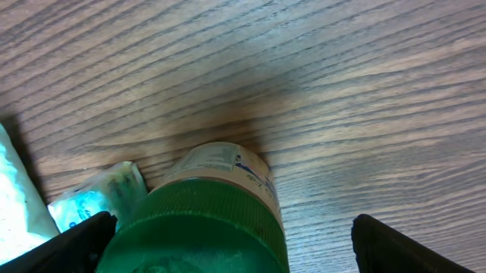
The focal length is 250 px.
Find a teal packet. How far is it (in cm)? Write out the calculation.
Position in the image: (112, 192)
Edges: (57, 227), (143, 182)
Apparent size = √((143 - 57)² + (227 - 182)²) = 97 px
Actual size ≈ 5.0 cm
Depth = focal length × actual size / apparent size = 250 × 5.0 / 97 = 12.9 cm
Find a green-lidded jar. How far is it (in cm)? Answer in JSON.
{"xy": [205, 227], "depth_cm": 7.0}
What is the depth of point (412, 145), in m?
0.15
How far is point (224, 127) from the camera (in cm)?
15.2
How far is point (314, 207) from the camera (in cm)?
16.0
